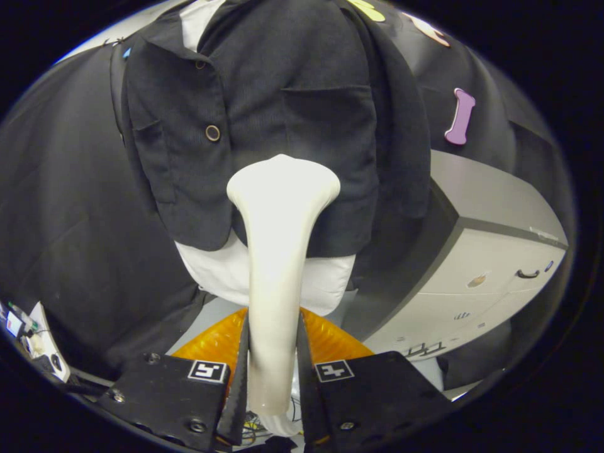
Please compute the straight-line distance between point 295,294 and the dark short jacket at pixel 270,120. 0.181 m
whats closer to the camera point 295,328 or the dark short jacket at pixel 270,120 Point 295,328
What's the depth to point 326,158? 0.189 m
